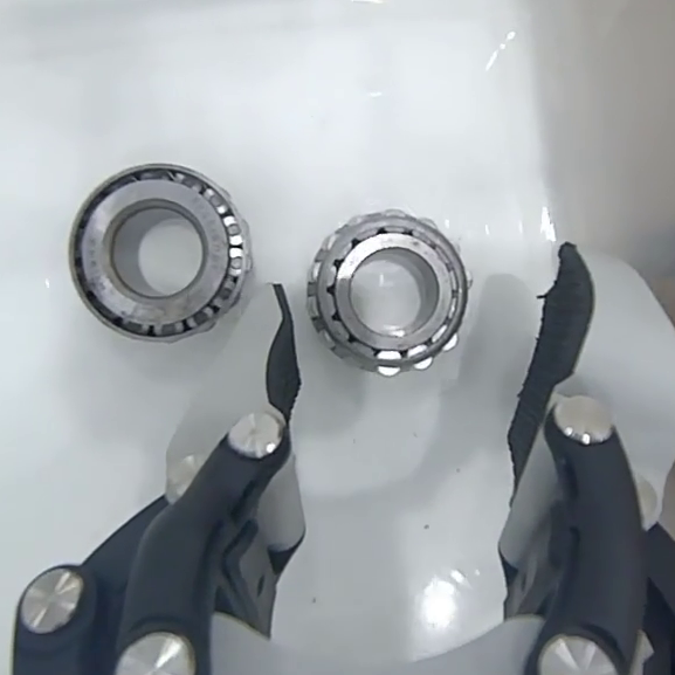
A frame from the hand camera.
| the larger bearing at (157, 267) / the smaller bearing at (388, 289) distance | 2 in |
